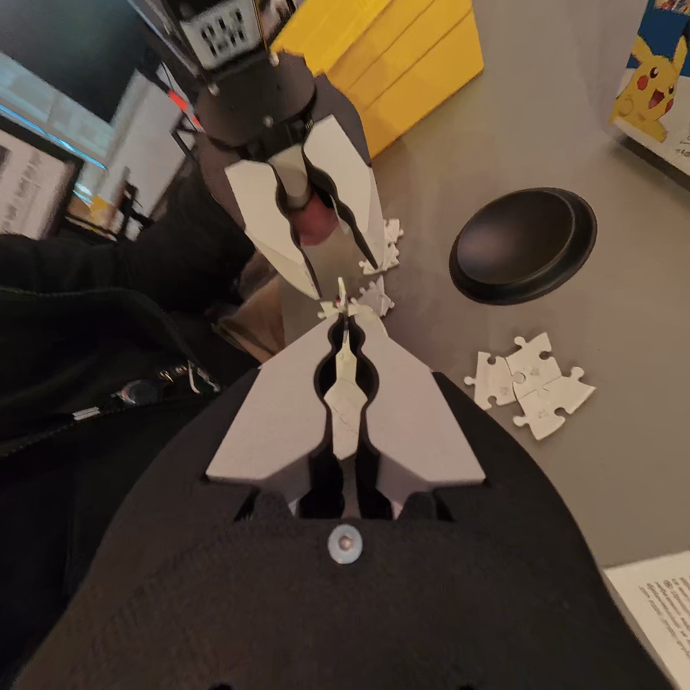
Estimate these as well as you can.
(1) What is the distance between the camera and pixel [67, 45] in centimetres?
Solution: Maybe 240.5 centimetres.
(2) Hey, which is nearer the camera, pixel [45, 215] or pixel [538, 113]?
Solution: It's pixel [538, 113].
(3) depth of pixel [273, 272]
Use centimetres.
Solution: 48.1 centimetres or so.
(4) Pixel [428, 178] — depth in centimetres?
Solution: 28.3 centimetres.
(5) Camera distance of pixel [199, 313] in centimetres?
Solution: Roughly 39.9 centimetres from the viewpoint.
